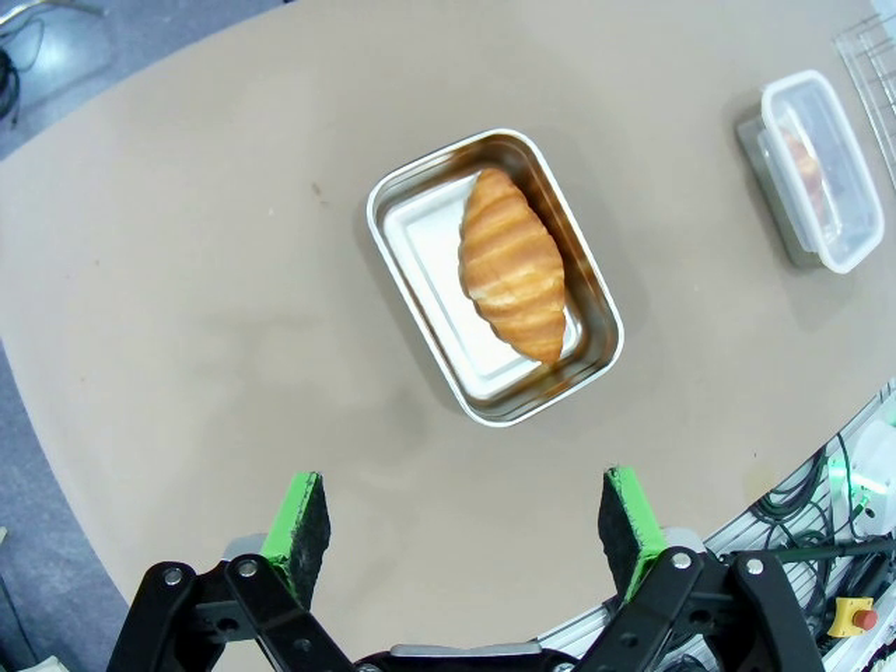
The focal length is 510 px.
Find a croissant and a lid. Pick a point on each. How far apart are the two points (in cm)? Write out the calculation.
Croissant: at (511, 265), depth ≈ 33.9 cm
Lid: at (814, 146), depth ≈ 42.0 cm
Gap in the image plane ≈ 39.0 cm
Depth gap = 42.0 - 33.9 = 8.1 cm
Total distance = sqrt(gap in the image plane^2 + depth gap^2) = sqrt(39.0^2 + 8.1^2) = 39.8 cm
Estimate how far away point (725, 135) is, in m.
0.405
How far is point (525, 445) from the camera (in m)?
0.392
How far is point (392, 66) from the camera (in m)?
0.360
